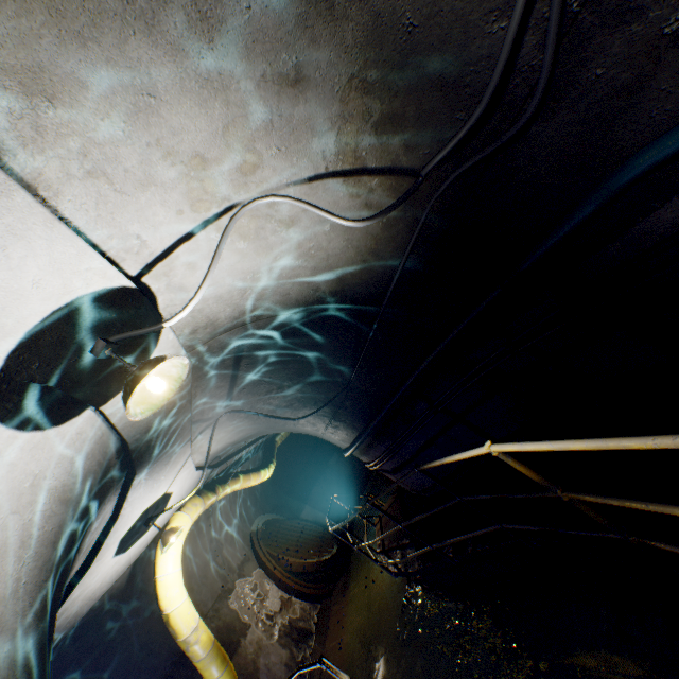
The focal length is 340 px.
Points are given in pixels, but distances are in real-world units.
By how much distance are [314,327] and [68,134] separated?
9.89 ft

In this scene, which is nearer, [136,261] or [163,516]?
[136,261]

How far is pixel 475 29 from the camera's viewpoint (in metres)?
1.46

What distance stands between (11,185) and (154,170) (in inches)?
24.8

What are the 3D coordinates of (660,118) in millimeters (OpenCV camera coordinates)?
(1426, -983, 1509)

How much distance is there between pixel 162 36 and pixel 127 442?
3266mm

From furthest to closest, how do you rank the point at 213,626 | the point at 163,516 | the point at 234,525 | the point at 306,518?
the point at 306,518, the point at 234,525, the point at 213,626, the point at 163,516

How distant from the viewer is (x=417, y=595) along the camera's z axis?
6164 millimetres

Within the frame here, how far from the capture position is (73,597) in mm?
4309

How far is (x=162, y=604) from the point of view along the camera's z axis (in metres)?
5.40

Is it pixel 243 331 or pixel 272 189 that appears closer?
pixel 272 189

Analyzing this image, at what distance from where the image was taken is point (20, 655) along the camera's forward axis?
6.79ft

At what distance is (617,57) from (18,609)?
14.1ft

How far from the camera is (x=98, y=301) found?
79.8 inches

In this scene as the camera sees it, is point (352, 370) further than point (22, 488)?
Yes

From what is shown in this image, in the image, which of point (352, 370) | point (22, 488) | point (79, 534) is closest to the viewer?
point (22, 488)

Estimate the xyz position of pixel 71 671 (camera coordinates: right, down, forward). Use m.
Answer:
(-4.10, 5.07, 5.20)

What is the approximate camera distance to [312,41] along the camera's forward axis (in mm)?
1505

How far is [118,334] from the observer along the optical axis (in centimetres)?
226

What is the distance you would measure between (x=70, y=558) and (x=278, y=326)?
287cm

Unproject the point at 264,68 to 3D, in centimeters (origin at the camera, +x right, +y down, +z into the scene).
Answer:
(-35, -125, 157)

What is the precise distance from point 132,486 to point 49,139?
3.80 m

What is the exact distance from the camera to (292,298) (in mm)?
3672
